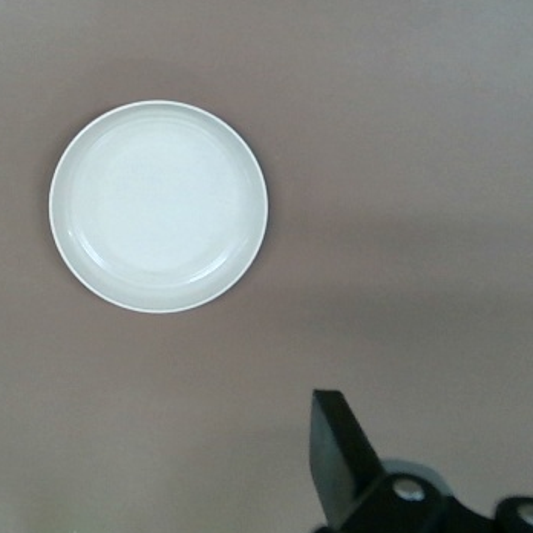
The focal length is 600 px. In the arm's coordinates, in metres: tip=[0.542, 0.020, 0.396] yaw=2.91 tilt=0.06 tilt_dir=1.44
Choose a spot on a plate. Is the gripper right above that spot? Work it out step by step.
Plate: pixel (158, 207)
Spot straight below the gripper: (163, 178)
Gap right in the picture: about -0.005 m
Gap up in the picture: about -0.028 m
Picture right, in the arm's axes = (cos(yaw), sin(yaw)) = (cos(2.91), sin(2.91)) = (-0.973, 0.230)
Picture up, in the arm's axes = (-sin(yaw), cos(yaw)) = (-0.230, -0.973)
Move = gap right * picture right + gap up * picture up = -0.005 * (-0.973, 0.230) + (-0.028) * (-0.230, -0.973) = (0.011, 0.026) m
Target = tip + move = (0.542, 0.020) + (0.011, 0.026) = (0.553, 0.046) m
Distance to move = sqrt(0.011^2 + 0.026^2) = 0.028 m
Lined up (within 0.02 m)? 0.028 >= 0.02, so no
